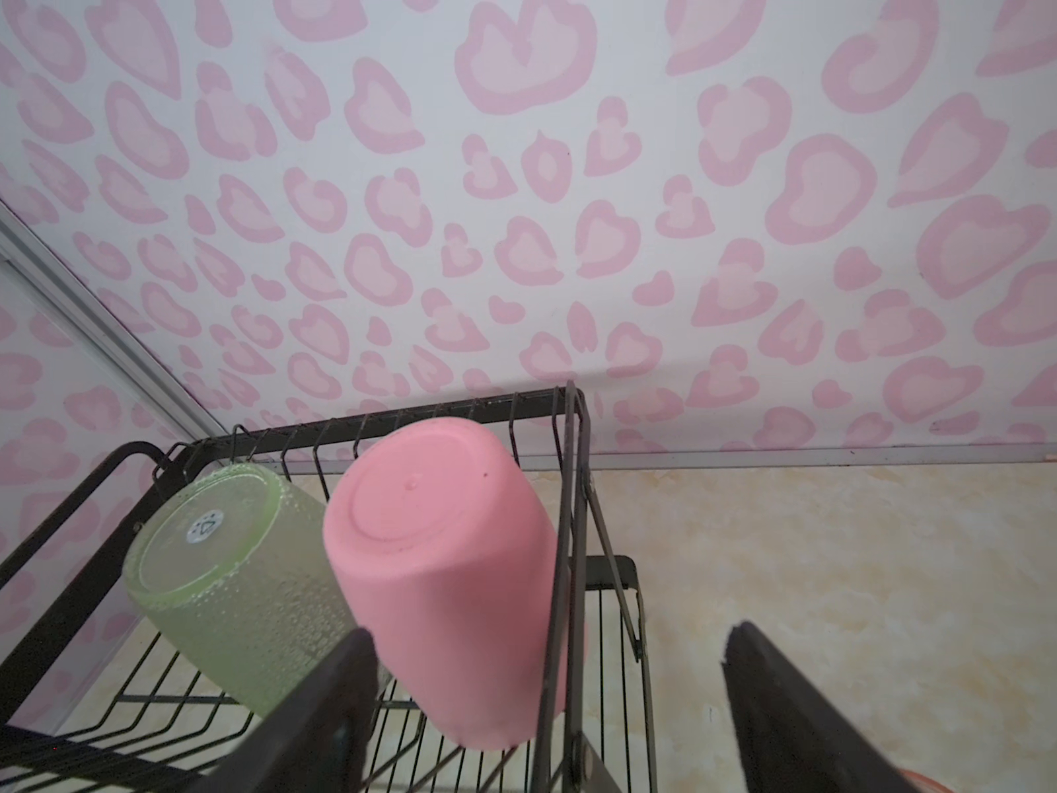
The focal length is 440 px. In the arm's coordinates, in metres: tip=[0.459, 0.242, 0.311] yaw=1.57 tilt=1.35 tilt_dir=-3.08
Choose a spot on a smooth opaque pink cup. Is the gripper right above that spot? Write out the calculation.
Smooth opaque pink cup: at (451, 590)
Going straight down, the gripper lands at: (594, 737)
Error right in the picture ≈ -0.028 m
Error up in the picture ≈ 0.022 m
Picture right, in the arm's axes = (cos(yaw), sin(yaw)) = (cos(1.57), sin(1.57)) = (0.001, 1.000)
Picture up, in the arm's axes = (-sin(yaw), cos(yaw)) = (-1.000, 0.001)
Move = error right × picture right + error up × picture up = -0.028 × (0.001, 1.000) + 0.022 × (-1.000, 0.001) = (-0.022, -0.028) m
Target = tip + move = (0.459, 0.242) + (-0.022, -0.028) = (0.437, 0.214) m
Length of the move = √((-0.022)² + (-0.028)²) = 0.036 m
Lined up (within 0.02 m)? 0.036 ≥ 0.02, so no
